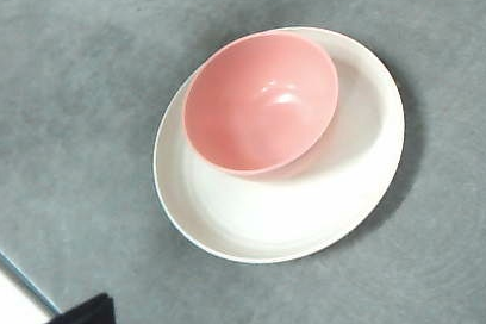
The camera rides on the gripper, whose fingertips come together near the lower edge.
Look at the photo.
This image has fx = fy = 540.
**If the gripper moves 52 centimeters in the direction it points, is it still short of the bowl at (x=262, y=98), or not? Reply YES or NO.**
NO

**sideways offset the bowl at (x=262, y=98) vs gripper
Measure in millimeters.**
40 millimeters to the left to line up with the bowl at (x=262, y=98).

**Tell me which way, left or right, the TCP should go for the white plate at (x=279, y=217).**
Left for the white plate at (x=279, y=217).

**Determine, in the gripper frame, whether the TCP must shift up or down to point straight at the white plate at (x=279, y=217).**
For pointing at the white plate at (x=279, y=217), the required vertical shift in the tool frame is down.

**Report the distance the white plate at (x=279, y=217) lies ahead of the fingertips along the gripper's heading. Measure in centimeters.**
Roughly 26.3 centimeters.

